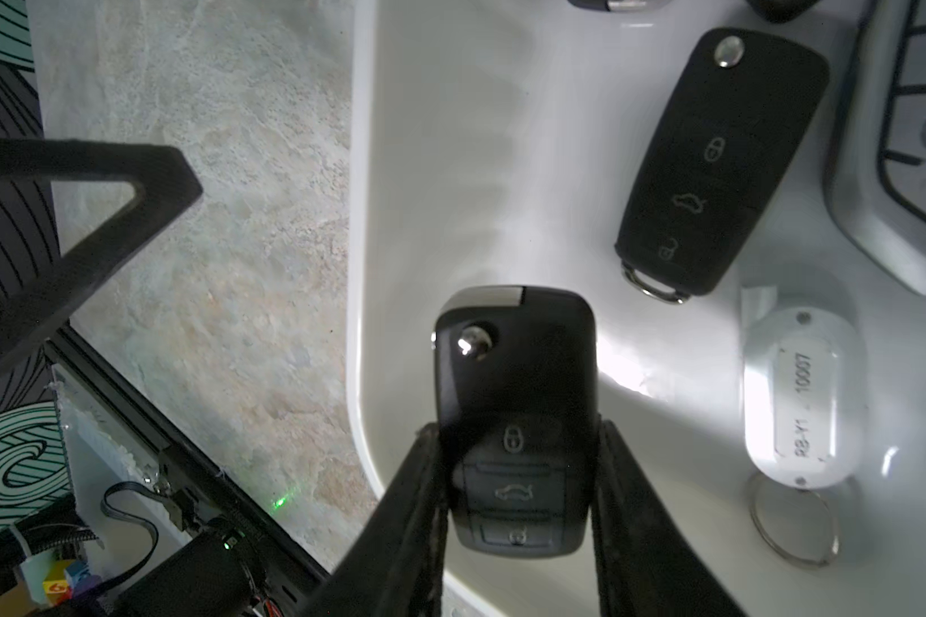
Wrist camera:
In image terms, which way, right or left, should the gripper shift to go from the white tag at (804, 397) over to the black car key at (515, 385)?
=> left
Mirror the photo across its vertical centre line. From the black car key at (515, 385), which way is the white tag at (804, 397) now, right or left?
=> left
